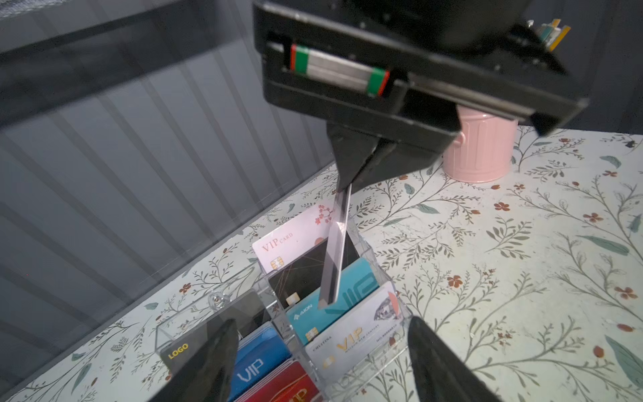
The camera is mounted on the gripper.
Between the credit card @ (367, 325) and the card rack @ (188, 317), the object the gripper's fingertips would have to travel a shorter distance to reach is the credit card.
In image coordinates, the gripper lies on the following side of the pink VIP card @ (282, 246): right.
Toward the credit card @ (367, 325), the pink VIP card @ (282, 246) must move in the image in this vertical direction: down.
